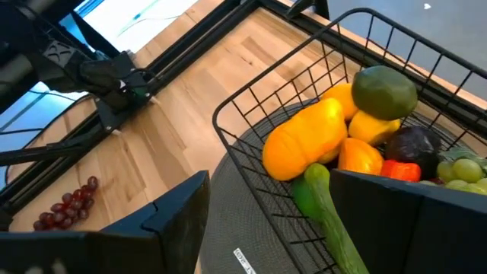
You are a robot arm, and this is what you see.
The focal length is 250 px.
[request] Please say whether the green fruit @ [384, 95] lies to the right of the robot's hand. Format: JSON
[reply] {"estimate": true}
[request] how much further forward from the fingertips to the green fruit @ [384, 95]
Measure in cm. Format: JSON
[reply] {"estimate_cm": 17.4}
